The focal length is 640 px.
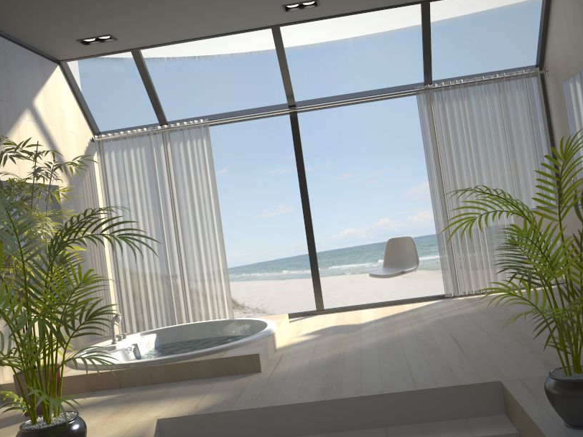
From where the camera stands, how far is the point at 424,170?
16.2m

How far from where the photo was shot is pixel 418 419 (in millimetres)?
3337

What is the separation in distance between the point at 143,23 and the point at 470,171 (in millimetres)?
3311

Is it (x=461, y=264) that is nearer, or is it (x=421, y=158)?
(x=461, y=264)

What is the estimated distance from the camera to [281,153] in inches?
655

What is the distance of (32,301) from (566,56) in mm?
4736

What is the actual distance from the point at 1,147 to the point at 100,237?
1.77 m

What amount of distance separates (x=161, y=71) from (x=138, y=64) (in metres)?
10.5

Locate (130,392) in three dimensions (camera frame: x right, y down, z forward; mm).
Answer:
(-1047, 1132, 4195)

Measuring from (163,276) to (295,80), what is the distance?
11145 mm

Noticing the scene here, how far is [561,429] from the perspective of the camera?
253cm

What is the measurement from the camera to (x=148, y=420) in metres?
3.49

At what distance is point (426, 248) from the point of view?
16292mm

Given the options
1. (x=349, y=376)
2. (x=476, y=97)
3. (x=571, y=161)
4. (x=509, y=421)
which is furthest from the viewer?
(x=476, y=97)

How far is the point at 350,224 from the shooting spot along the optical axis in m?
16.6

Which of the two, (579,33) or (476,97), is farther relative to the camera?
(476,97)

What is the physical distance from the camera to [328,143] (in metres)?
16.6

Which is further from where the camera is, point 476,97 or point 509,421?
point 476,97

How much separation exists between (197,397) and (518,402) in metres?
1.85

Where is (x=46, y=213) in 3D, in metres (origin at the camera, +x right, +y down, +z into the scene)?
(-1.59, -0.03, 4.14)

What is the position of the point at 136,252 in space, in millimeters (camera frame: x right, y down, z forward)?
(-1564, 339, 6473)

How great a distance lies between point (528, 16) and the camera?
50.1 feet

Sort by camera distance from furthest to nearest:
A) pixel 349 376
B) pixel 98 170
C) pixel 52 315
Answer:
pixel 98 170, pixel 349 376, pixel 52 315
